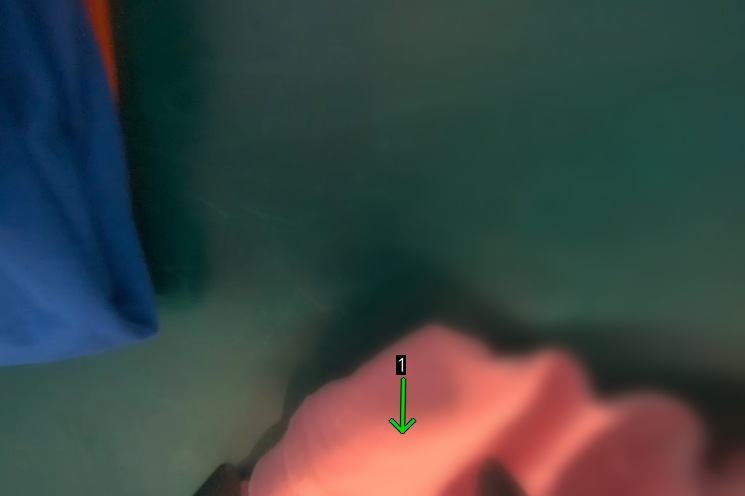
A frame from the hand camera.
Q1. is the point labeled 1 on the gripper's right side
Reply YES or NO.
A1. YES

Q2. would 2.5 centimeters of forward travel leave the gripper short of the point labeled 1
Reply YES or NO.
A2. NO

